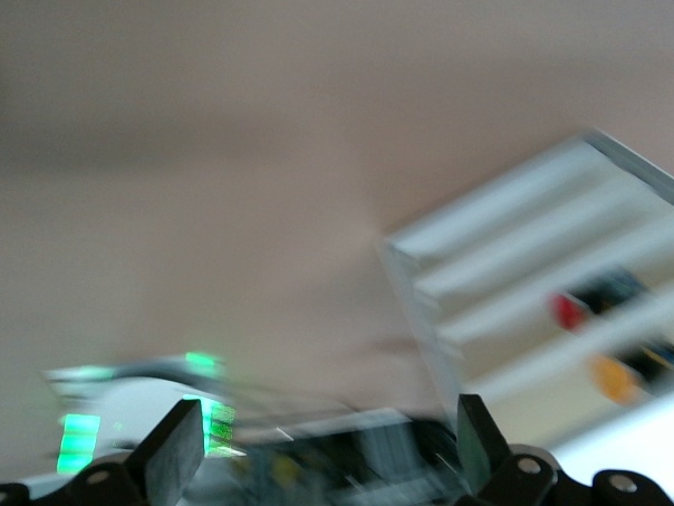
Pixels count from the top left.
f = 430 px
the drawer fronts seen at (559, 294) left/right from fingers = right: 202 millimeters
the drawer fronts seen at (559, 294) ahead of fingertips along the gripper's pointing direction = 251 millimeters
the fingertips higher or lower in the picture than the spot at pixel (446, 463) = higher
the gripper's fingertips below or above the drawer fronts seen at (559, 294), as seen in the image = below
